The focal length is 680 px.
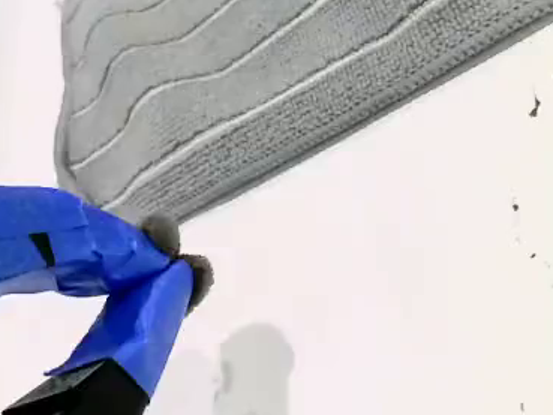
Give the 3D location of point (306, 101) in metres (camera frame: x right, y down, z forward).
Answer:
(0.008, -0.028, 0.177)

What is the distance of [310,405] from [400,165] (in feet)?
0.182

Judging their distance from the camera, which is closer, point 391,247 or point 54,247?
point 54,247

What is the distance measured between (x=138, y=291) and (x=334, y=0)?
0.340 ft

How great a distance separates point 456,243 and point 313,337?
0.038 metres

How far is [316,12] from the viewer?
0.613 ft

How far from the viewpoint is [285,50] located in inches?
7.47

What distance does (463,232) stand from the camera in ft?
0.448

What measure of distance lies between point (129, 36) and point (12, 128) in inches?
3.20

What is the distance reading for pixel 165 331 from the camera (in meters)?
0.115

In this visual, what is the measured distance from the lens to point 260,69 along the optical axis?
0.194 m

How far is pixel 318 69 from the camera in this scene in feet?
0.585

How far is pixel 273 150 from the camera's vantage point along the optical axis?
0.178 meters

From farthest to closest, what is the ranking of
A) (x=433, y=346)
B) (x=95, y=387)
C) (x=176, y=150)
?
(x=176, y=150) → (x=433, y=346) → (x=95, y=387)

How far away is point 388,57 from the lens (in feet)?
0.536

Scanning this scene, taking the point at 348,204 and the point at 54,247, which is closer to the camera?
the point at 54,247

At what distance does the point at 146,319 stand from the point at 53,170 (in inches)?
6.54

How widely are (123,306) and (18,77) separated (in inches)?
9.02

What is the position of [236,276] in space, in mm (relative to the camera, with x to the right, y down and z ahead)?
(-10, 18, 172)

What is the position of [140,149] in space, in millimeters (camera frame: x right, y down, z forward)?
(-44, -19, 218)

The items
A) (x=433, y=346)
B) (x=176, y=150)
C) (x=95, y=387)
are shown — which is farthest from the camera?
(x=176, y=150)

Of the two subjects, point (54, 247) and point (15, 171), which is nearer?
point (54, 247)

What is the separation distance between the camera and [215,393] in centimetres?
16.5
